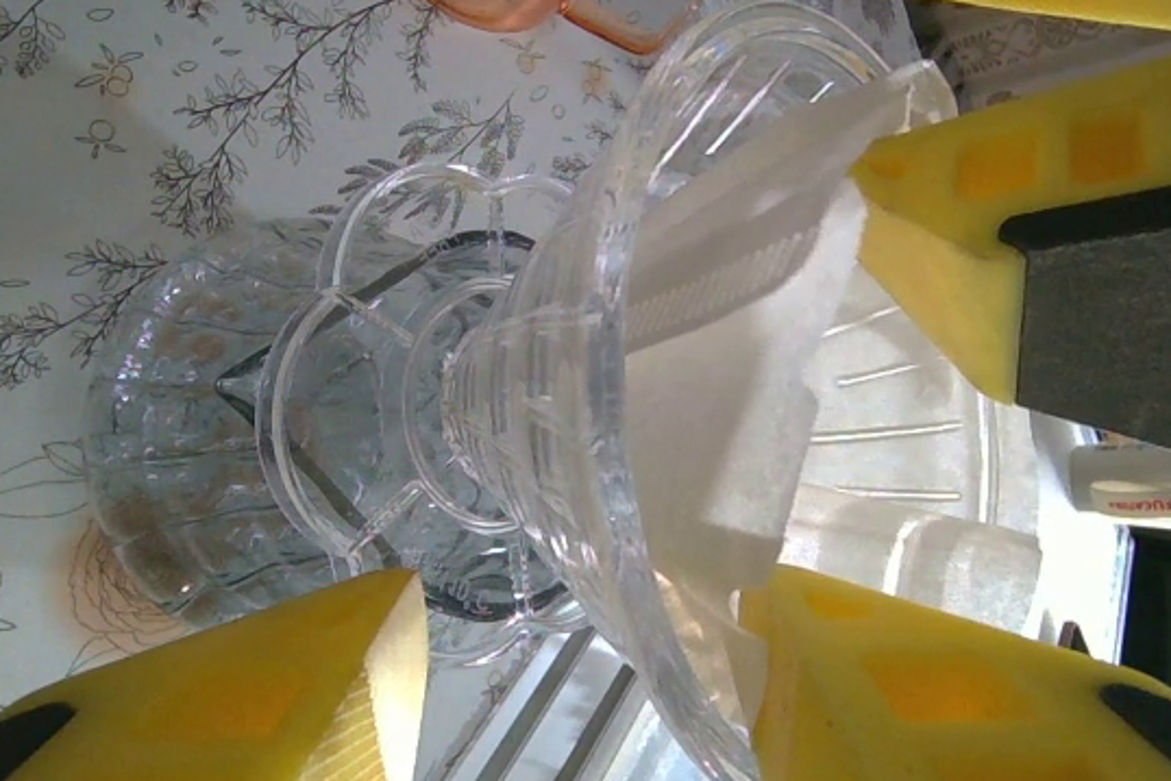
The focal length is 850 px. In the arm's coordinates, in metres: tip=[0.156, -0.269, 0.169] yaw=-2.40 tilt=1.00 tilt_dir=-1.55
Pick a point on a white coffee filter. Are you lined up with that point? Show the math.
White coffee filter: pixel (734, 381)
Spot straight below the gripper: (583, 605)
Offset right in the picture ≈ 0.009 m
Offset up in the picture ≈ 0.024 m
Picture right, in the arm's axes = (cos(yaw), sin(yaw)) = (cos(-2.40), sin(-2.40)) = (-0.737, -0.675)
Picture up, in the arm's axes = (-sin(yaw), cos(yaw)) = (0.675, -0.737)
Move = offset right × picture right + offset up × picture up = 0.009 × (-0.737, -0.675) + 0.024 × (0.675, -0.737) = (0.010, -0.024) m
New position = tip + move = (0.156, -0.269) + (0.010, -0.024) = (0.166, -0.293) m
Length of the move = √(0.010² + (-0.024)²) = 0.026 m
Lined up (within 0.02 m)? 0.026 ≥ 0.02, so no
